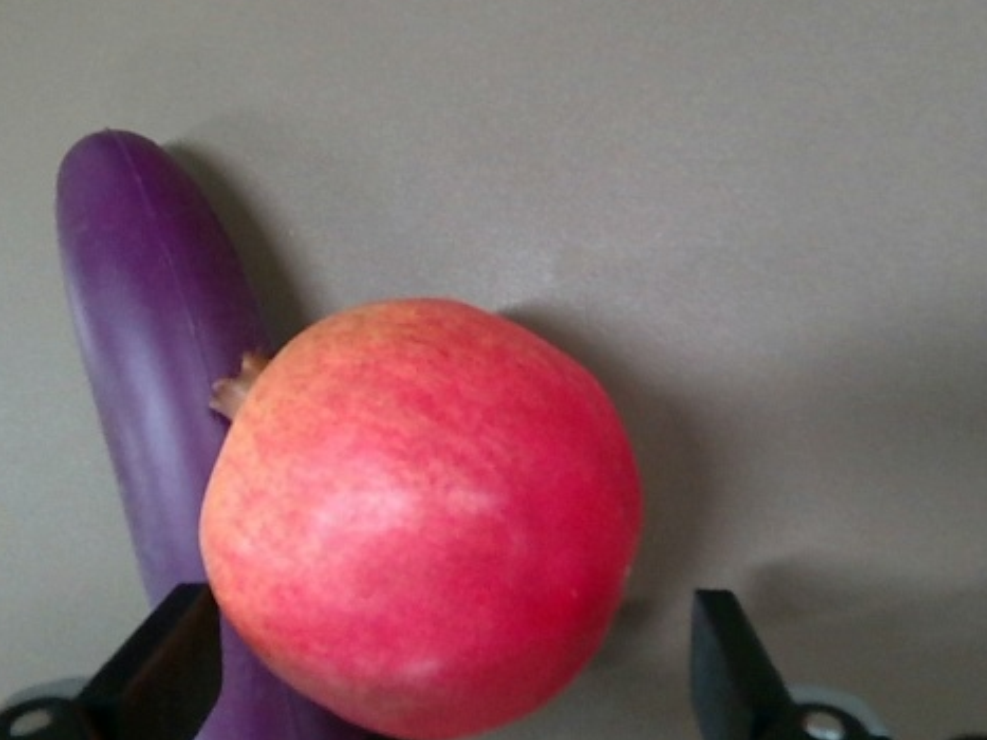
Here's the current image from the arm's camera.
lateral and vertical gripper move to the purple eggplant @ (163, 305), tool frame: left by 6.7 centimetres; up by 5.9 centimetres
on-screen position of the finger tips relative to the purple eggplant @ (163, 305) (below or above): below
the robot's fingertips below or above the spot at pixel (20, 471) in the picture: below
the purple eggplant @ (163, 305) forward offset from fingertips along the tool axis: 2.3 centimetres
